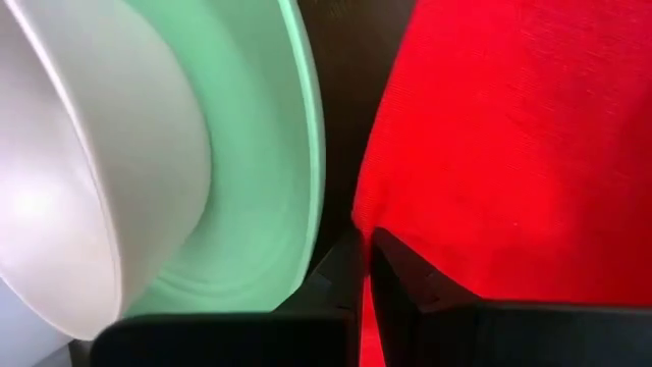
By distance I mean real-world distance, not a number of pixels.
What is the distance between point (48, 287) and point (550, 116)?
23.8cm

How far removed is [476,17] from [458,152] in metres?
0.039

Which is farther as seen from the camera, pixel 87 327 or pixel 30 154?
pixel 30 154

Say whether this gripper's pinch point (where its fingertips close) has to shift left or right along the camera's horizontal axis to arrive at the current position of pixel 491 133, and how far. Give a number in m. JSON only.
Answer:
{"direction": "right", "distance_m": 0.038}

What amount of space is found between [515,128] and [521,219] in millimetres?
30

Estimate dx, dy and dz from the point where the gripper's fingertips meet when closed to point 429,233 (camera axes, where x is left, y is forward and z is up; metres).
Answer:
(-0.022, 0.003, 0.002)

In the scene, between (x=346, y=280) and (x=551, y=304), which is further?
(x=346, y=280)

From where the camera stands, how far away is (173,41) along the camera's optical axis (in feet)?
0.526

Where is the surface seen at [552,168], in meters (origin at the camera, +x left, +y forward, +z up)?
(-0.067, 0.101, 0.005)

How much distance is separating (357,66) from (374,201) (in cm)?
5.4

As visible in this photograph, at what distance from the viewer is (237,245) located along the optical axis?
182 mm

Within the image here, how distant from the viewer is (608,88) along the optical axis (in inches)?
3.55

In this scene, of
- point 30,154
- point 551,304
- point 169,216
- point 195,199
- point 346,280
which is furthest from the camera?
point 30,154

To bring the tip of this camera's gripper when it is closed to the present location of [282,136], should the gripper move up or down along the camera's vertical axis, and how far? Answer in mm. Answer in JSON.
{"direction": "up", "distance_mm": 39}

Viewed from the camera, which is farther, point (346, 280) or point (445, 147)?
point (445, 147)

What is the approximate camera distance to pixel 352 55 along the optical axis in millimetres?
126

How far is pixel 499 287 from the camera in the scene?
0.376 feet

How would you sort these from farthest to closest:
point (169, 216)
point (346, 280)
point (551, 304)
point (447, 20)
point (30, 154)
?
point (30, 154), point (169, 216), point (447, 20), point (346, 280), point (551, 304)

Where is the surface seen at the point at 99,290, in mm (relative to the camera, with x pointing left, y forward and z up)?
(116, 162, -52)

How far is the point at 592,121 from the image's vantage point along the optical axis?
94mm

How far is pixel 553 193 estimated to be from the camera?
0.102 meters

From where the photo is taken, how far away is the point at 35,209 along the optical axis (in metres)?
0.197

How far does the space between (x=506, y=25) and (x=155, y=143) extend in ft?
0.391

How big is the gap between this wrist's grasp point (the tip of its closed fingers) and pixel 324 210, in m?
0.049

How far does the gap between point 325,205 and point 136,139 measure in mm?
80

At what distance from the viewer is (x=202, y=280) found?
198mm

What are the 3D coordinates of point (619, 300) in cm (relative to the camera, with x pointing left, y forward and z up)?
(-9.0, 10.3, -3.6)
